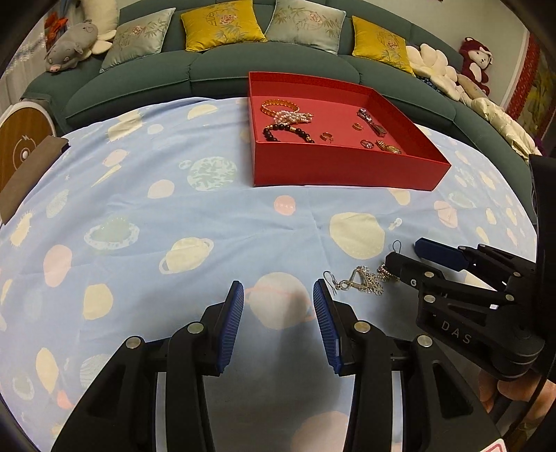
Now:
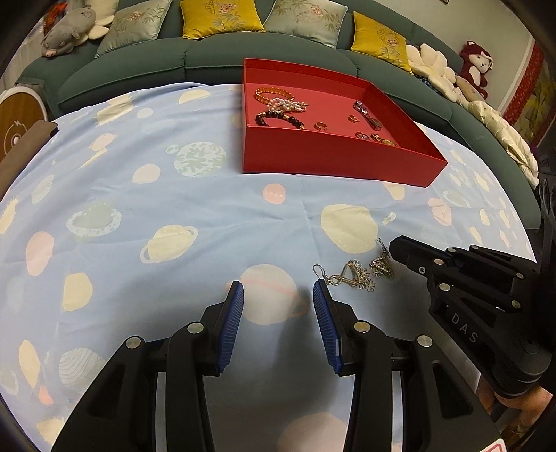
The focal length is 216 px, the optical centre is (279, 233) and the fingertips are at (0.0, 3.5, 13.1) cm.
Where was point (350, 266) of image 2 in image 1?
[358, 271]
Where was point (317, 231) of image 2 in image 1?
[326, 239]
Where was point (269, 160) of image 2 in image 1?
[278, 173]
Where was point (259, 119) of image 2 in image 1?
[267, 132]
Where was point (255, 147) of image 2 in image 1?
[265, 161]
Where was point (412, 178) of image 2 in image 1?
[417, 183]
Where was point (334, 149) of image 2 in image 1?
[340, 160]
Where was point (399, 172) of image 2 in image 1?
[403, 178]
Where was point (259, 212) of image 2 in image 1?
[270, 224]
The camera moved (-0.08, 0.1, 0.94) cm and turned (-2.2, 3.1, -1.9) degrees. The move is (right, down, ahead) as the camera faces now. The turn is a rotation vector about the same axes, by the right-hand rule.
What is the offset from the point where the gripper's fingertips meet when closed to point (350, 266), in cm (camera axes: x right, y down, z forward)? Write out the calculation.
Match in image 1: (358, 271)
Lens distortion: small
With the camera's turn undone = (358, 271) rotated by (2.2, -3.1, 1.9) degrees = (343, 264)
Disparity in x = 343 − 350 = -7 px, too small to triangulate
Estimated depth ≈ 15.6 cm
Right of the camera ≈ 5.4 cm
Down from the camera ≈ 2.5 cm
From the fingertips = (right, down, depth) − fingertips = (5.4, 2.5, 15.6) − (0.0, 3.5, 13.1) = (5.4, -1.0, 2.5) cm
Would closing now pinch that exact spot? no
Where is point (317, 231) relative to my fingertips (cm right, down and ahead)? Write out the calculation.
Match in image 1: (326, 239)
Lens distortion: small
With the camera's turn undone = (326, 239) rotated by (2.2, -3.1, 1.9) degrees = (314, 232)
Disparity in x = 314 − 317 = -3 px, too small to triangulate
Estimated depth ≈ 16.7 cm
Right of the camera = (x − centre x) × depth ÷ focal length = (317 − 279) × 16.7 ÷ 216 = 2.9 cm
Down from the camera = (y − centre y) × depth ÷ focal length = (231 − 233) × 16.7 ÷ 216 = -0.2 cm
From the fingertips = (right, down, depth) − fingertips = (2.9, -0.2, 16.7) − (0.0, 3.5, 13.1) = (2.9, -3.7, 3.6) cm
Would closing now pinch that exact spot? no
